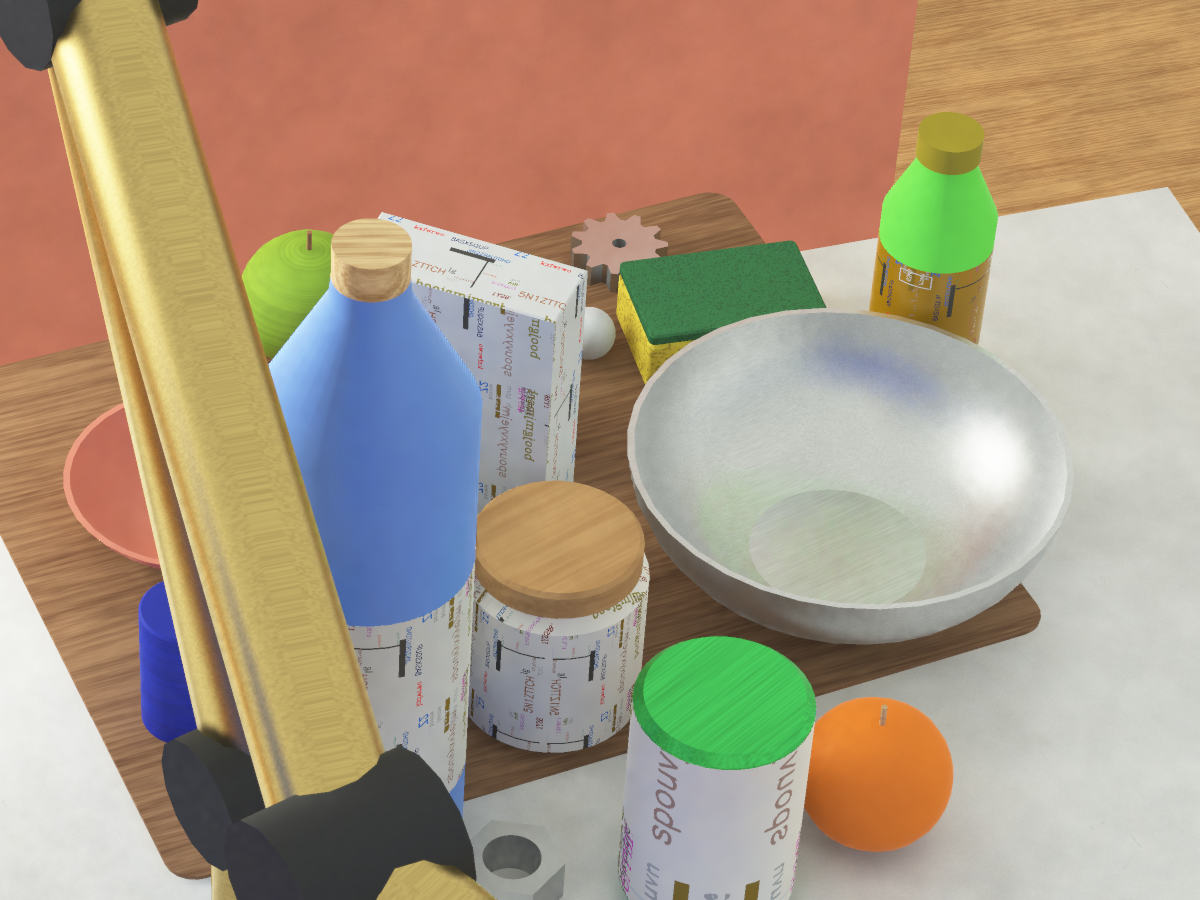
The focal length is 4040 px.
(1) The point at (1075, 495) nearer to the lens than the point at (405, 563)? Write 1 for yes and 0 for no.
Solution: 0
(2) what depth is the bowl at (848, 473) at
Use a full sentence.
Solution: The bowl at (848, 473) has a depth from the camera of 188 centimeters.
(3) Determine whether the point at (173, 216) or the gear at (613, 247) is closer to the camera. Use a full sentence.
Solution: Checking the point at (173, 216) against the gear at (613, 247), the one with less depth is the point at (173, 216).
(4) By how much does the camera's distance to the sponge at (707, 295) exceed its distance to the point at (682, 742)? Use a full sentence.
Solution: The front-to-back separation from the point at (682, 742) back to the sponge at (707, 295) is 32 centimeters.
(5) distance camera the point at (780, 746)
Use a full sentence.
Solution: In camera coordinates, the point at (780, 746) has a depth of 160 centimeters.
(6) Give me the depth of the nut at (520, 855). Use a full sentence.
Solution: The nut at (520, 855) has a depth from the camera of 169 centimeters.
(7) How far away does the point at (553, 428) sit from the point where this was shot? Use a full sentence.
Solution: The z-distance from the camera to the point at (553, 428) is 172 centimeters.
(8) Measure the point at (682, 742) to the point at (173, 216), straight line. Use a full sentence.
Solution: In the real scene, the point at (682, 742) and the point at (173, 216) are separated by 37 centimeters, point to point.
